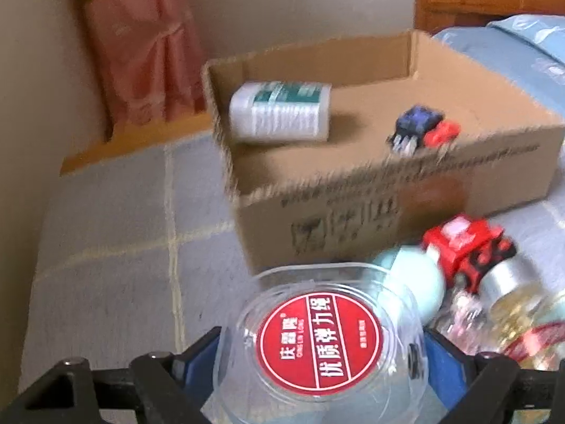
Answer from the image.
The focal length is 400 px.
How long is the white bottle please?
Estimated 8.6 centimetres.

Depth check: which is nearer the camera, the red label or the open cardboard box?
The red label.

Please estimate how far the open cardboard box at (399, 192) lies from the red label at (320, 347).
About 14.3 centimetres.

